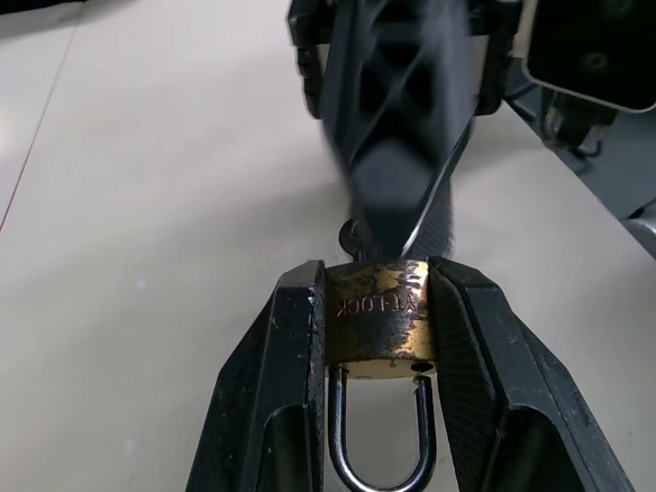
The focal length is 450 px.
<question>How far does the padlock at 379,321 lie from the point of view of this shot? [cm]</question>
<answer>8.4 centimeters</answer>
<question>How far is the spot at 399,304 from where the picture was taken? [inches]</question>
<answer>3.4 inches</answer>
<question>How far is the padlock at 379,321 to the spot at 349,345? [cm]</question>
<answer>0.7 centimeters</answer>
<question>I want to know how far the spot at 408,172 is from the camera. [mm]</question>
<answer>88 millimeters</answer>
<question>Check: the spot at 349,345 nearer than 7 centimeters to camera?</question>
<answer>no</answer>
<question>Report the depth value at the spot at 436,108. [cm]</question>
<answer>8.7 centimeters</answer>
